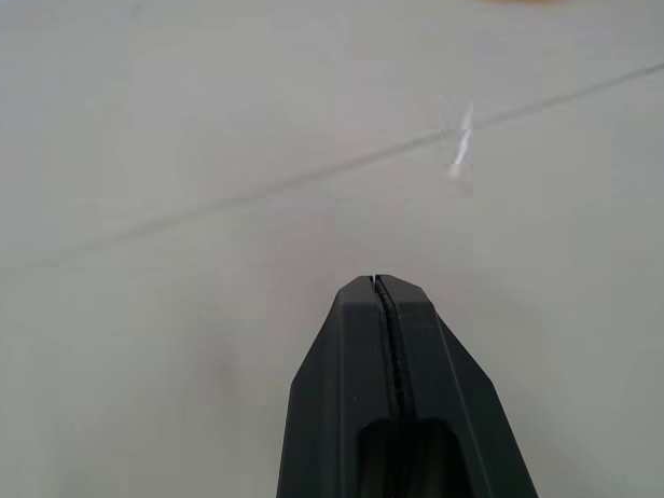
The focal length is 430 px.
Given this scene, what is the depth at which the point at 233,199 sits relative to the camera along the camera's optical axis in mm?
214

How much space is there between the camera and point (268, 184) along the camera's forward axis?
0.717 feet

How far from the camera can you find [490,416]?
5.9 cm

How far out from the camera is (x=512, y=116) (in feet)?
0.750

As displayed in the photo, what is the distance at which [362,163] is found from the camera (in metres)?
0.220

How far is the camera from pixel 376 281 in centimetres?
8.9

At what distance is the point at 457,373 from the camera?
6.4 centimetres

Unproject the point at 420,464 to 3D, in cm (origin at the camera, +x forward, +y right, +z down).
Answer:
(6.0, 1.3, 3.0)

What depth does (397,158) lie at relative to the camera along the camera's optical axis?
0.220 metres

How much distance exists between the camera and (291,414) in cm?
6.0
